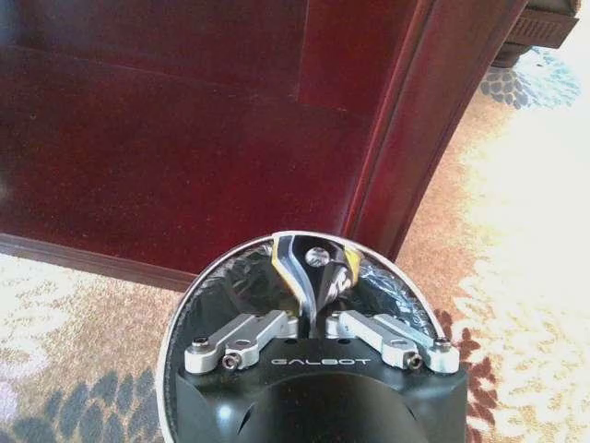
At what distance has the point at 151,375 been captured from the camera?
48.3cm

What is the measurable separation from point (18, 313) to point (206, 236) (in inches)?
11.55

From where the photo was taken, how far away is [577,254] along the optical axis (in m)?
0.649

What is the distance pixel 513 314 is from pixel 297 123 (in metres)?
0.490

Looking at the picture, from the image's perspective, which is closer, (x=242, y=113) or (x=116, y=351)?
(x=116, y=351)

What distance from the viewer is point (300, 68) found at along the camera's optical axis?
658 millimetres

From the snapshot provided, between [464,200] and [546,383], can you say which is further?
[464,200]

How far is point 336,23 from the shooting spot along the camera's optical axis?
0.585 metres

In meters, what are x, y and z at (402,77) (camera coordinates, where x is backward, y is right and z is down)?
(-0.283, 0.087, -0.115)

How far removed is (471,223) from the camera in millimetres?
670

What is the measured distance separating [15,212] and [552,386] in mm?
826

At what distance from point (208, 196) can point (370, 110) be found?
13.73 inches

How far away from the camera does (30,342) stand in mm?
501

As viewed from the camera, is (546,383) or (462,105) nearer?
(462,105)

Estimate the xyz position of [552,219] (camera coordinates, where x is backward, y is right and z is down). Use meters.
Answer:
(-0.690, 0.503, -0.009)

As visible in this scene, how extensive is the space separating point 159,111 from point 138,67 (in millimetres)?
135

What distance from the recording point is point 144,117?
65.7 cm

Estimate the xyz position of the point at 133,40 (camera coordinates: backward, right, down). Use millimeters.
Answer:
(-682, -301, -350)

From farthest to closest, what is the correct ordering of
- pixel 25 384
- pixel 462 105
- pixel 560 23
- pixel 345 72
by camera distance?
1. pixel 560 23
2. pixel 345 72
3. pixel 25 384
4. pixel 462 105

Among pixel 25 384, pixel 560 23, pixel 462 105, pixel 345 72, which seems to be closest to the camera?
pixel 462 105

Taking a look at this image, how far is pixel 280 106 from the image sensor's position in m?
0.698

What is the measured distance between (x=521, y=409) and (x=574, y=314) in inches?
7.86

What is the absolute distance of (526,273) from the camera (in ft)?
2.027
